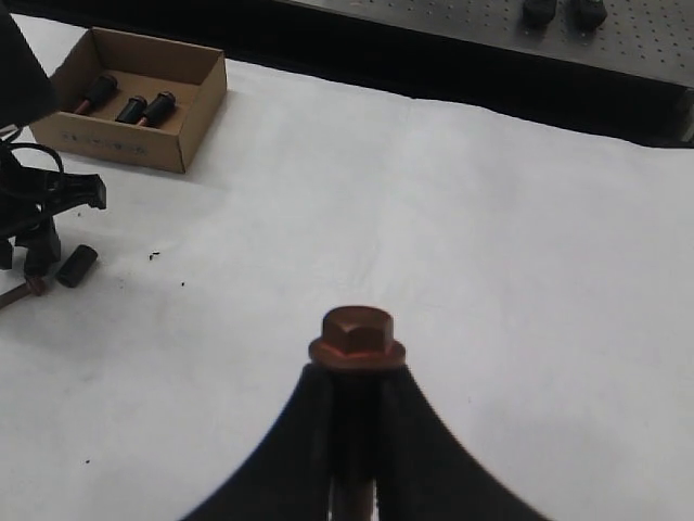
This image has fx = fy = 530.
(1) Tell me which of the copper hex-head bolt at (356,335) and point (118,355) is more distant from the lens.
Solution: point (118,355)
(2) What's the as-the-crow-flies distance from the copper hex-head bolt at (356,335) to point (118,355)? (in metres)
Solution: 0.362 m
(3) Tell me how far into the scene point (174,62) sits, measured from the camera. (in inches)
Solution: 23.3 in
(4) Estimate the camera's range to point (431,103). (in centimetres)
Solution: 63.7 cm
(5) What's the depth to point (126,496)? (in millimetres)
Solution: 350 mm
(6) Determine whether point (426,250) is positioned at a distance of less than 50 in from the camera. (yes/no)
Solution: yes
